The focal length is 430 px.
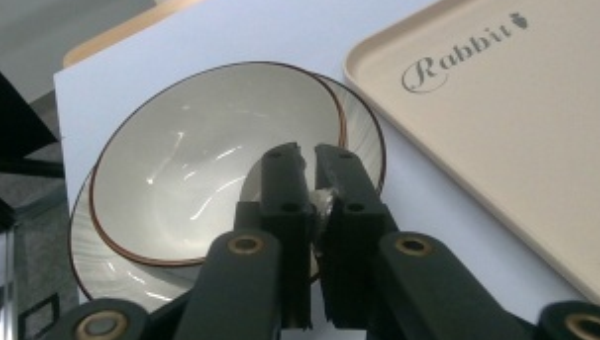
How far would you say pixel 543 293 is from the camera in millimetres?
184

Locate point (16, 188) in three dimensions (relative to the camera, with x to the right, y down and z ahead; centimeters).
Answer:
(-101.8, 6.7, 148.2)

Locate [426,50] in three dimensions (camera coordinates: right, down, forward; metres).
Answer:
(0.089, -0.084, 0.312)

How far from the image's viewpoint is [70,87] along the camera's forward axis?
0.416 meters

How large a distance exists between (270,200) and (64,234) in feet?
4.609

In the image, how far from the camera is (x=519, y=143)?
0.238 m

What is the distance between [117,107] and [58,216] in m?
1.172

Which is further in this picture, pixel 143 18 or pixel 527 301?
pixel 143 18

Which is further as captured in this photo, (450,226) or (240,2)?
(240,2)

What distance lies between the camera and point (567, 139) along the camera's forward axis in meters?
0.232

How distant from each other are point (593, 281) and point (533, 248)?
0.081 feet

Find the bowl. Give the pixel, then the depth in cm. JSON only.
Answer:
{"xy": [195, 163], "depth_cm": 23.2}

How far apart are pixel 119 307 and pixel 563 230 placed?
0.659 feet

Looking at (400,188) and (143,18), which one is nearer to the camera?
(400,188)

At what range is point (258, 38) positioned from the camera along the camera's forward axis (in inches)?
15.24

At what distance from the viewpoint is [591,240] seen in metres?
0.194

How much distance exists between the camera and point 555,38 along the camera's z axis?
0.286 m

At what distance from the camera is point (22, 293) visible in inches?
45.58
